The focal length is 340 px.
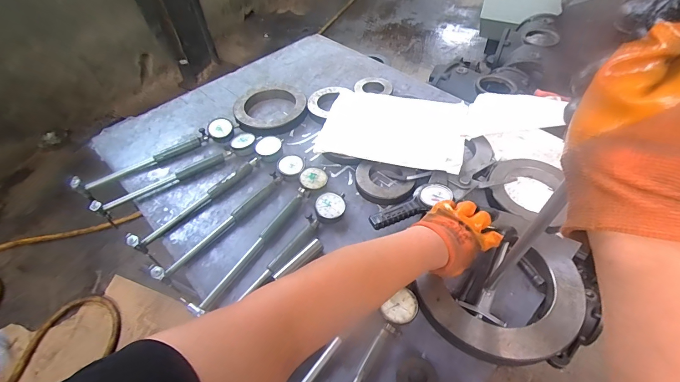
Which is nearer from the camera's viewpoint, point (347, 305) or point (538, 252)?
point (347, 305)

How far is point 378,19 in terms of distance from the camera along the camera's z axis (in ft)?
7.020

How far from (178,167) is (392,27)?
5.784ft

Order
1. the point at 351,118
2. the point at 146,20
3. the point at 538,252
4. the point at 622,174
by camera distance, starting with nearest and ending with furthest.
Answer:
the point at 622,174 → the point at 538,252 → the point at 351,118 → the point at 146,20

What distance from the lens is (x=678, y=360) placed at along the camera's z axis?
0.573 feet

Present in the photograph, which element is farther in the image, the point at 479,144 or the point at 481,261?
the point at 479,144

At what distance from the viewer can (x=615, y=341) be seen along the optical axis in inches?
8.03

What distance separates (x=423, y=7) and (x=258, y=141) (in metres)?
1.982

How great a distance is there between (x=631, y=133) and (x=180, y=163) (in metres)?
0.753

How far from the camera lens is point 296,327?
27.9 cm

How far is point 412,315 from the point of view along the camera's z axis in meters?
0.483

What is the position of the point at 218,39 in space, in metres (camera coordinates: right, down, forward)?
(-0.724, -0.897, 2.000)

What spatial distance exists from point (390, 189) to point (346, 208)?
91 millimetres

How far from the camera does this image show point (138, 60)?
1711 mm

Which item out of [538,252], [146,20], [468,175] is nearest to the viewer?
[538,252]

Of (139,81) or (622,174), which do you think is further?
(139,81)

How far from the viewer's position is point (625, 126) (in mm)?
187

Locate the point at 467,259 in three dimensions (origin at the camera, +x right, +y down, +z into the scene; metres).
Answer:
(0.180, 0.097, 0.481)

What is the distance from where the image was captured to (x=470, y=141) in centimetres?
69.4

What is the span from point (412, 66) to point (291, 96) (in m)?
1.153

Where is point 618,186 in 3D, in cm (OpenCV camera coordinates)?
(15.7, -0.2, 19.3)

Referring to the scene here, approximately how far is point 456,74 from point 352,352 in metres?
0.717

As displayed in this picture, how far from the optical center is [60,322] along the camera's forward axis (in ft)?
3.413
